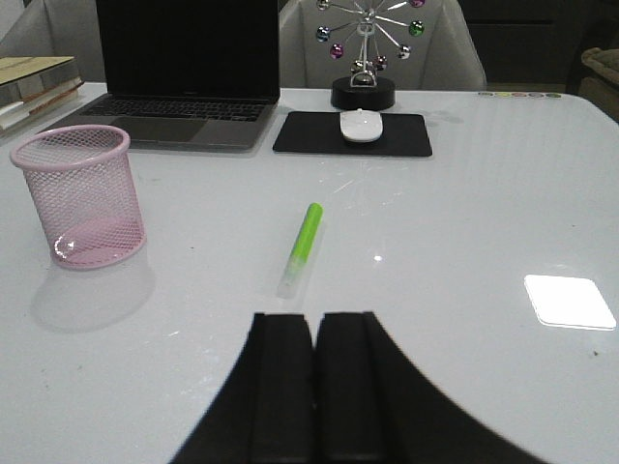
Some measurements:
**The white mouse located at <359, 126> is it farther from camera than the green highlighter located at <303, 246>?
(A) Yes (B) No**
A

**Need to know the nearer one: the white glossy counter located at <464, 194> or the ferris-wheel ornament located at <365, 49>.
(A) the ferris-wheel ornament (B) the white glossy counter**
B

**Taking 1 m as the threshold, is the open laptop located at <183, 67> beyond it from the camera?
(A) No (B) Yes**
A

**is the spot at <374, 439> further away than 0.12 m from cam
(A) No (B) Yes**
A

